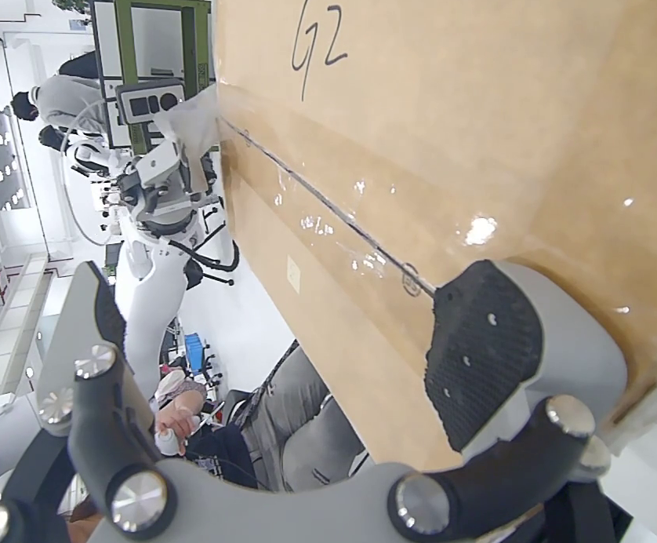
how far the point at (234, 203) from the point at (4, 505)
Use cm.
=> 29.0 cm
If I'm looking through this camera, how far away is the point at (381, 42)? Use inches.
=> 4.7 in
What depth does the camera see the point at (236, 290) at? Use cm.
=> 306.1 cm
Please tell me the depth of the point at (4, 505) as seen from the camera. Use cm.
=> 6.0 cm
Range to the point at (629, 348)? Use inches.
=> 3.0 in
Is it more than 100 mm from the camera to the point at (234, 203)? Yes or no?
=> yes
